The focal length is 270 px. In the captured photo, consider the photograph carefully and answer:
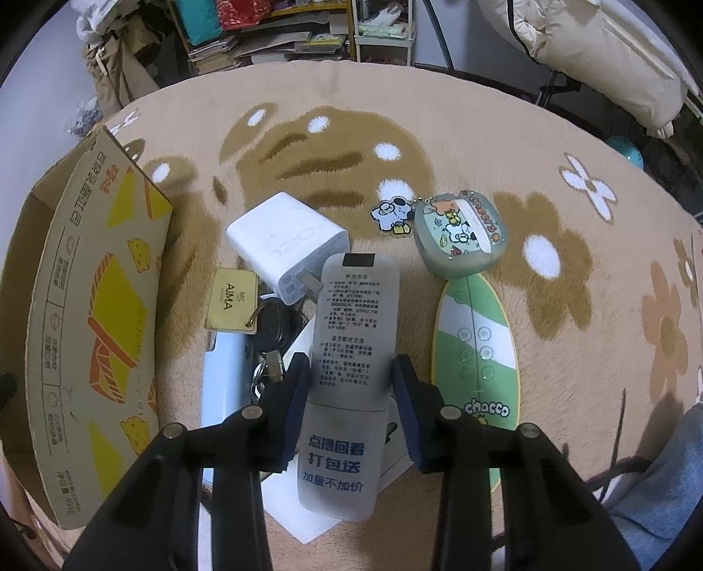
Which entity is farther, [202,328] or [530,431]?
[202,328]

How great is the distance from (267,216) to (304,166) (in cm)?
6.9

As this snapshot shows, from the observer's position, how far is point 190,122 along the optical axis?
24.9 centimetres

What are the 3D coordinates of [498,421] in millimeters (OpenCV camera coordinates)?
(83, 76, 123)

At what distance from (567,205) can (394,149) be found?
16.7cm

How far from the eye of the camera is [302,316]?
158 millimetres

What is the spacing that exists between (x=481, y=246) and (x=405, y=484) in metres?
0.144

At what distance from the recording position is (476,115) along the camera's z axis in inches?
8.99

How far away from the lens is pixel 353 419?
0.352 ft

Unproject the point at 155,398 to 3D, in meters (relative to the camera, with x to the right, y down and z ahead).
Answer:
(-0.142, 0.081, 0.146)

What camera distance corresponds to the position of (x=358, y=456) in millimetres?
102

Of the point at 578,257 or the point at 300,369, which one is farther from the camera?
the point at 578,257

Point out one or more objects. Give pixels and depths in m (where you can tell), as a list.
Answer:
- long grey-white remote [351, 351]: 0.117 m
- box [87, 307]
- green keychain case [457, 237]: 0.146 m
- gold AIMA tag [232, 299]: 0.146 m
- white charger [286, 245]: 0.144 m

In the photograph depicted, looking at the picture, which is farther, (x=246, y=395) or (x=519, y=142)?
(x=519, y=142)

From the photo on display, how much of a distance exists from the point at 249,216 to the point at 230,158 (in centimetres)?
10.4

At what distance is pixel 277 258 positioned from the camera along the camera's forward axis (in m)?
0.139

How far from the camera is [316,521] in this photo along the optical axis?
0.359ft

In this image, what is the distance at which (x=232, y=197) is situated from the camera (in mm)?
199
